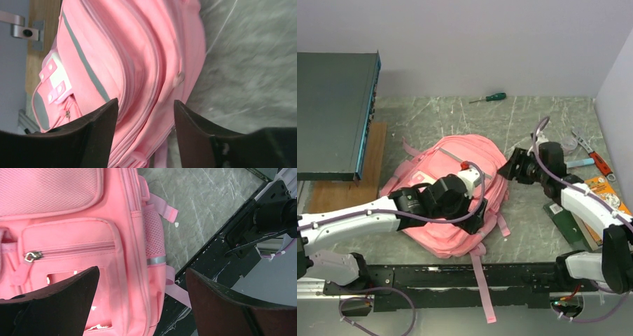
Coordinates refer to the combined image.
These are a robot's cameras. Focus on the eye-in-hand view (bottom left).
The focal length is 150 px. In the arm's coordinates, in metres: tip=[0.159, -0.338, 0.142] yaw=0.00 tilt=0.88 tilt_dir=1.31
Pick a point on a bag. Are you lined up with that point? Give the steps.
Bag: at (70, 220)
Where the gripper would land if it went straight down: (134, 265)
Error right in the image ≈ -0.072 m
Error up in the image ≈ 0.052 m
Image right, in the arm's axes = (cos(yaw), sin(yaw)) = (cos(0.00), sin(0.00)) = (1.000, 0.000)
Image up, in the arm's axes = (-sin(yaw), cos(yaw)) = (0.000, 1.000)
Move = error right × image right + error up × image up = -0.072 × (1.000, 0.000) + 0.052 × (0.000, 1.000) = (-0.072, 0.052) m
Goal = tip + move = (0.159, -0.338) + (-0.072, 0.052) = (0.087, -0.286) m
Length of the move = √((-0.072)² + 0.052²) = 0.089 m
Lined up (within 0.02 m)? 0.089 ≥ 0.02, so no
